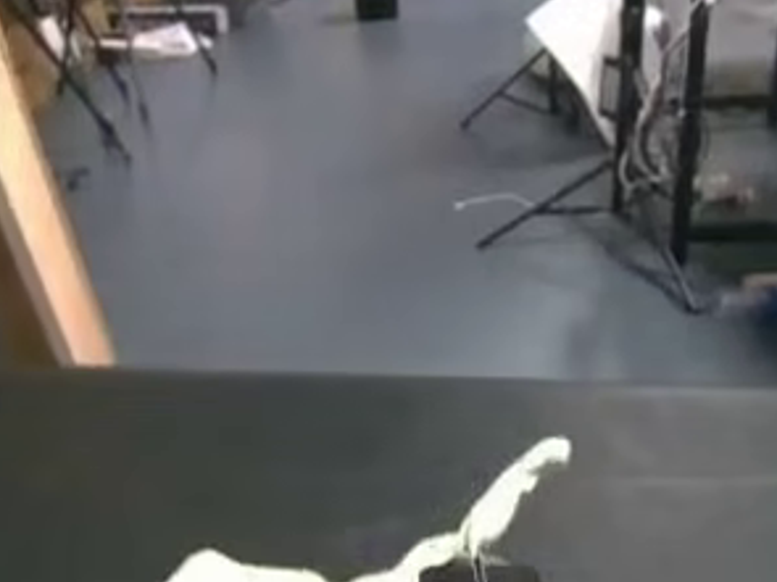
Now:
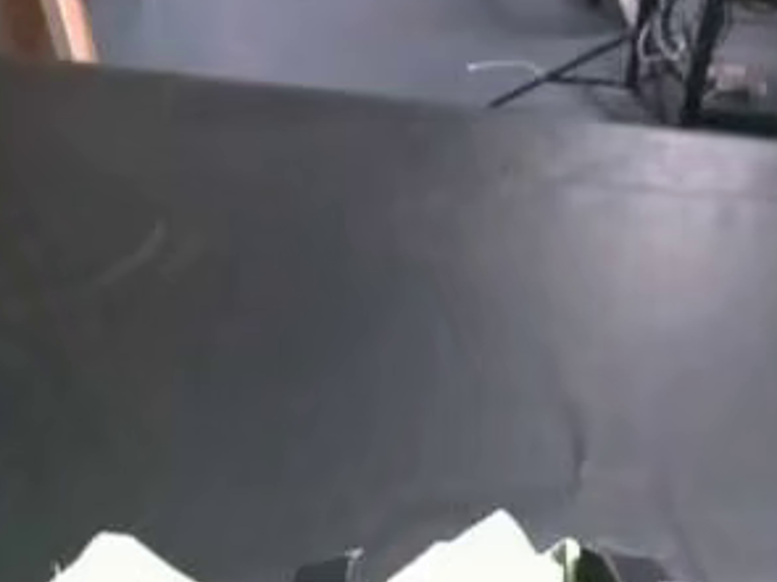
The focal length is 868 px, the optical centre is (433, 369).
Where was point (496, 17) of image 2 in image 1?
[478, 152]
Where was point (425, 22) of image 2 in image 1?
[409, 165]
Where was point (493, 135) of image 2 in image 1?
[450, 427]
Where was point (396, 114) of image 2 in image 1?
[340, 408]
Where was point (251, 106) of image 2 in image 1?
[179, 415]
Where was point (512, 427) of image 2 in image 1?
out of view
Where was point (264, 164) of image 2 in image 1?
[189, 502]
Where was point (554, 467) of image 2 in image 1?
out of view
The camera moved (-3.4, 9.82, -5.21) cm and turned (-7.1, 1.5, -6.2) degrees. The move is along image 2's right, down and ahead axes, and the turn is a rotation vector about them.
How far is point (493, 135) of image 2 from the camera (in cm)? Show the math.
Match in image 1: (450, 427)
Lens distortion: small
With the camera's turn undone = (450, 427) rotated by (7.1, -1.5, 6.2) degrees = (427, 320)
Parallax in y = 320 − 135 = 185 px
Pixels from centre = 320 − 369 = -49 px
Depth = (focal length × move down − pixels from centre × move ahead) / parallax = (868 × 9.82 − (-49) × (-5.21)) / 185 = (8523.76 − 255.29) / 185 = 8268.47 / 185 = 44.7 cm
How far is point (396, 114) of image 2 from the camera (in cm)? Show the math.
Match in image 1: (340, 408)
Lens distortion: small
With the camera's turn undone = (340, 408) rotated by (7.1, -1.5, 6.2) degrees = (319, 289)
Parallax in y = 289 − 114 = 175 px
Pixels from centre = 289 − 369 = -80 px
Depth = (focal length × move down − pixels from centre × move ahead) / parallax = (868 × 9.82 − (-80) × (-5.21)) / 175 = (8523.76 − 416.8) / 175 = 8106.96 / 175 = 46.3 cm
